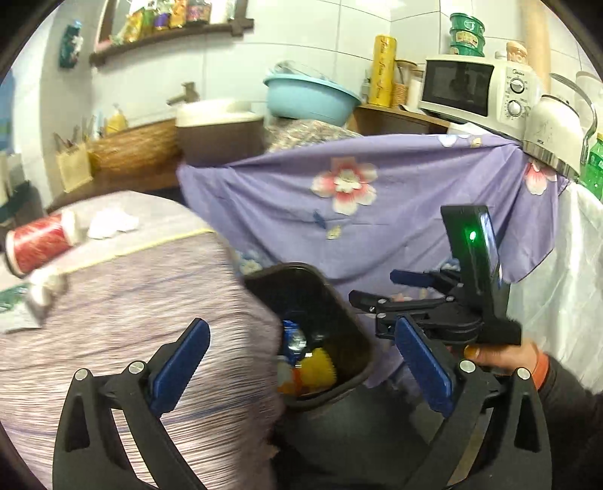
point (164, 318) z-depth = 0.193 metres.
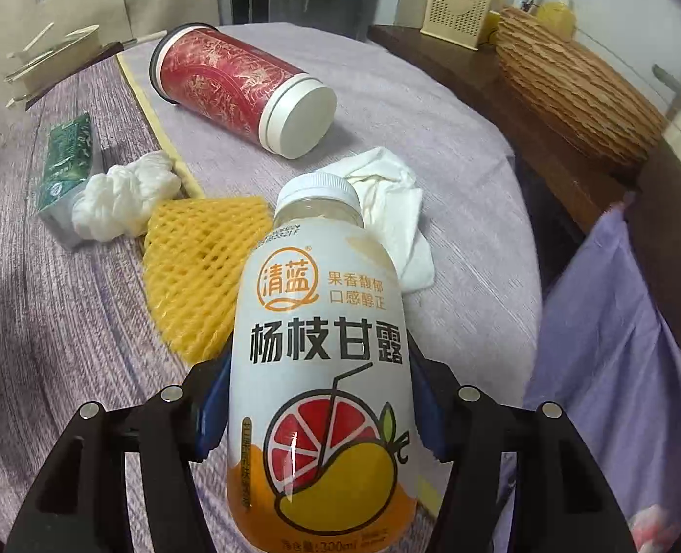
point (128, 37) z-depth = 0.527 metres.
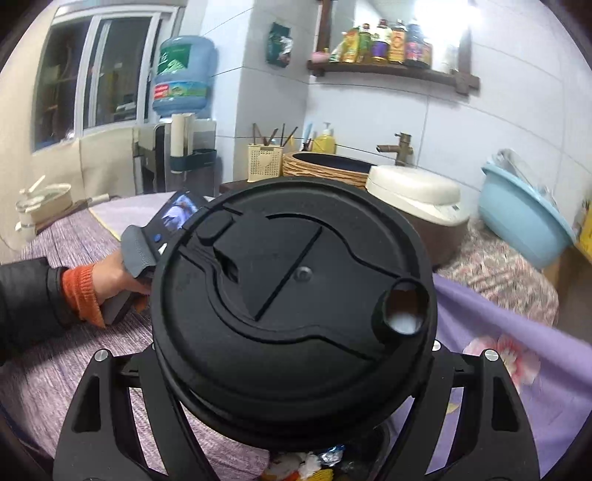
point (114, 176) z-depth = 0.840 metres.
